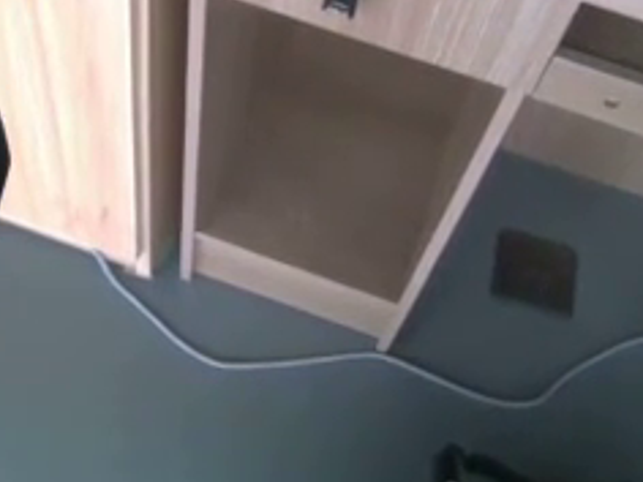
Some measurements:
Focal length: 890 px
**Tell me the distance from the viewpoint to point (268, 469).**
The depth is 40.4 in.

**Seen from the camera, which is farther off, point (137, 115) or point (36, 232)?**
Point (36, 232) is farther.

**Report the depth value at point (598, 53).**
Close to 24.7 in.

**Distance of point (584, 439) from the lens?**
43.4 in or so.

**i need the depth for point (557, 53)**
Point (557, 53) sits about 24.5 in away.

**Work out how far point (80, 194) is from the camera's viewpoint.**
Looks like 37.0 in.

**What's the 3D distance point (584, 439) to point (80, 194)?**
They're about 25.8 in apart.

